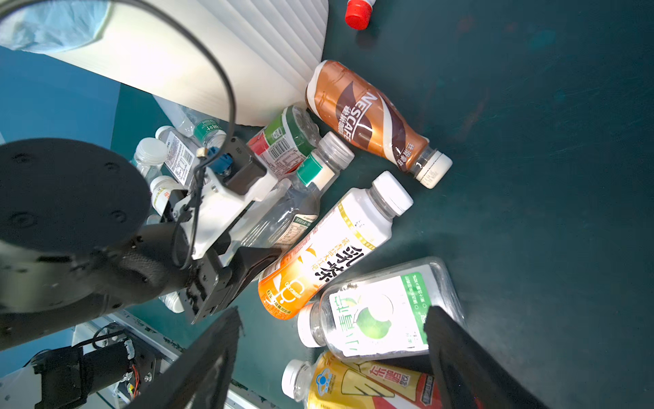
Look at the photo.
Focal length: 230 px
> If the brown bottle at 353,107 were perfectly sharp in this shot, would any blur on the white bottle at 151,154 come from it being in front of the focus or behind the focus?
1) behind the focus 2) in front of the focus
1)
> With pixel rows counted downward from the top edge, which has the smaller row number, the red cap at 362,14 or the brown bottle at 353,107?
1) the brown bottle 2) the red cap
2)
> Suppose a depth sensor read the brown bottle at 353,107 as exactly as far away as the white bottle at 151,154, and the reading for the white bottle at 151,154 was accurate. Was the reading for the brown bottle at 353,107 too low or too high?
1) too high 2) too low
1)
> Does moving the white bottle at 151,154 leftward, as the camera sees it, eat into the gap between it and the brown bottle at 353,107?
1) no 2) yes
1)
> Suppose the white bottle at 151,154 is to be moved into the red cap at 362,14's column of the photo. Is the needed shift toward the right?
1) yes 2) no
1)
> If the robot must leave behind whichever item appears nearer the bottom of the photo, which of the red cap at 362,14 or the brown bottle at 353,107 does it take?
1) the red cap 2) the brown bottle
1)
